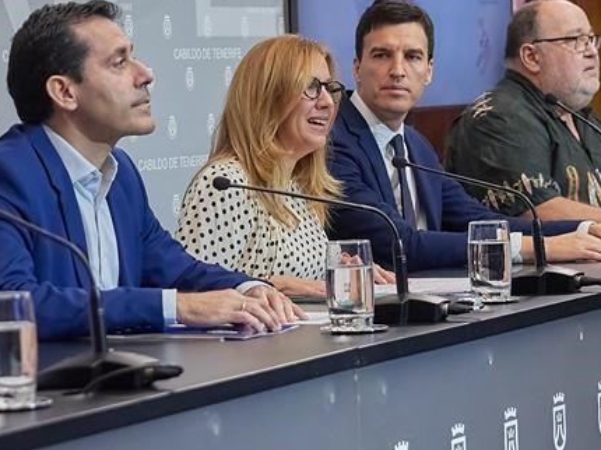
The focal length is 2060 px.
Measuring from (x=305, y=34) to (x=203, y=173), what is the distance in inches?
114

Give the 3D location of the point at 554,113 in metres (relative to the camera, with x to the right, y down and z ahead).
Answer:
(0.69, -0.30, 5.65)

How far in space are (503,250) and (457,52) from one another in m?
4.61

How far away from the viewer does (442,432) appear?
3385 mm

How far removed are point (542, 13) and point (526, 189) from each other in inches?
21.3

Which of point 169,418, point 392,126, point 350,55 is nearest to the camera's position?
point 169,418

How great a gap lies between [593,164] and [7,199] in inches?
99.5

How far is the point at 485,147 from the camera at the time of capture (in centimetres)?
547

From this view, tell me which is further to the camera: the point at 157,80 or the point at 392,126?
the point at 157,80

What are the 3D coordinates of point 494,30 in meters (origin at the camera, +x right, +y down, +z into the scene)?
(0.80, -0.81, 8.55)

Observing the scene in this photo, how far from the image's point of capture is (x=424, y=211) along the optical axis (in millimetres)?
5078

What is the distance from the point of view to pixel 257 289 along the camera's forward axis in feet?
11.5

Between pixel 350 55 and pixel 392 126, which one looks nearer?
pixel 392 126

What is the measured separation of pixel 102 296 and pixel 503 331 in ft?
2.32

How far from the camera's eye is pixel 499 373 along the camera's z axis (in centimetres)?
359

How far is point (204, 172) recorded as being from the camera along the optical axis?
437 cm

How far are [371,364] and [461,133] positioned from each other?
2462 mm

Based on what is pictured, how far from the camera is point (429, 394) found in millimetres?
3349

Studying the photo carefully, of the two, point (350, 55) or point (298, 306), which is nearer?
point (298, 306)

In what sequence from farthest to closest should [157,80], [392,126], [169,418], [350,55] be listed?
[350,55] > [157,80] > [392,126] > [169,418]

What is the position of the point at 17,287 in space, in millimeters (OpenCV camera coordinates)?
(-468, 103, 3398)

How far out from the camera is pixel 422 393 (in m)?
3.33

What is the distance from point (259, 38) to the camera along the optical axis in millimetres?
6767
